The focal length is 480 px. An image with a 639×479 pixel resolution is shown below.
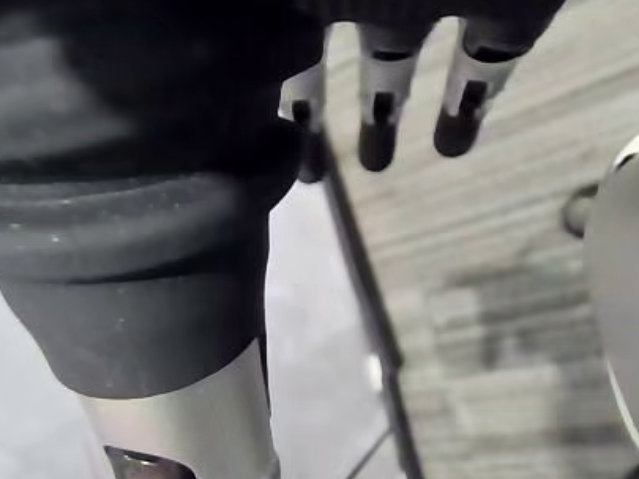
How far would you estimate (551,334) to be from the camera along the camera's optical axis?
575 mm

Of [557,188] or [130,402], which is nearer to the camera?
[130,402]

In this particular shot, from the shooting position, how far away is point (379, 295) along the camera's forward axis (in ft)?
2.215

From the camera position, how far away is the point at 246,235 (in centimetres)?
7.2

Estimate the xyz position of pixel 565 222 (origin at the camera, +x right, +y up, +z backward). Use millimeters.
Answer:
(293, 20, -558)

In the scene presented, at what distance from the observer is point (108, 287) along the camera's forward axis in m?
0.066

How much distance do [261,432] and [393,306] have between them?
0.585 metres

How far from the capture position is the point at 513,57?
130 mm

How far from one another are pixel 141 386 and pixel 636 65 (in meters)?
0.616

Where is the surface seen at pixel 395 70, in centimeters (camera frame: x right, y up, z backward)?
(2.1, 4.8, -13.2)

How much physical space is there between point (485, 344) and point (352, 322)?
173 millimetres

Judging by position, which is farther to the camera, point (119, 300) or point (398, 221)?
point (398, 221)

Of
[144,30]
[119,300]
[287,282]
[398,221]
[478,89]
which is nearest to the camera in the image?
[144,30]

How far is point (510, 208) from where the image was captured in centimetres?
58.6

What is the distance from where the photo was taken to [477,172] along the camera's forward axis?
1.971ft

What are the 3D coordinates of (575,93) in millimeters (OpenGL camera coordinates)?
(298, 170, -542)

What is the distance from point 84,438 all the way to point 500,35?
313 mm

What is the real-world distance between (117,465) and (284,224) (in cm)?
46.9

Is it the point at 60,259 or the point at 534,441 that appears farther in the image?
the point at 534,441

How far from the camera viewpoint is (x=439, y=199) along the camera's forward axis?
62.7cm

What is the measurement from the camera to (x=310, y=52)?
0.064 m

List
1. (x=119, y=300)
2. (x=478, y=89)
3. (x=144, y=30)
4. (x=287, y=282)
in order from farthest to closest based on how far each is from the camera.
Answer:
(x=287, y=282) → (x=478, y=89) → (x=119, y=300) → (x=144, y=30)
